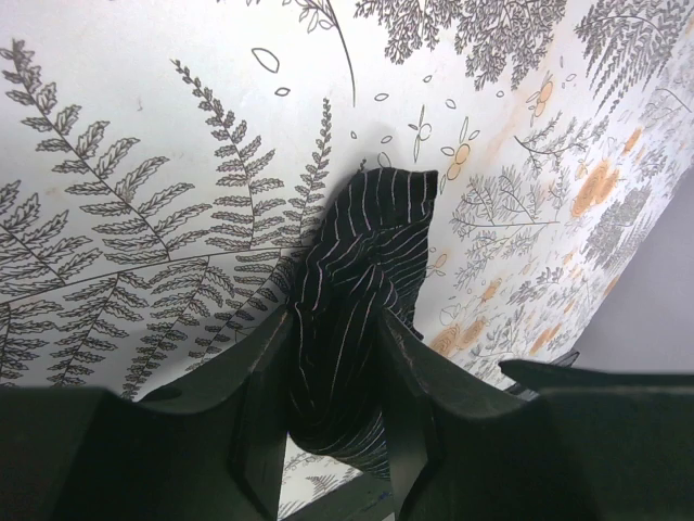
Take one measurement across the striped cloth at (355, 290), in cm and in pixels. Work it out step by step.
Physical size ≈ 9.6 cm
Edges: (326, 454), (377, 169)
Size in pixels = √((377 - 326)² + (454 - 169)²) = 290 px
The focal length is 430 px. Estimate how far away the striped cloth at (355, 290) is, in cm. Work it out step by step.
Depth = focal length · physical size / size in pixels = 430 · 9.6 / 290 = 14.2 cm
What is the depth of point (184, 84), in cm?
9.3
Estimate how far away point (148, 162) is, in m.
0.097
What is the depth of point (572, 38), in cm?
19.1
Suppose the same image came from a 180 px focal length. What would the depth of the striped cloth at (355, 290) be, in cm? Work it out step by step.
Depth = focal length · physical size / size in pixels = 180 · 9.6 / 290 = 6.0 cm
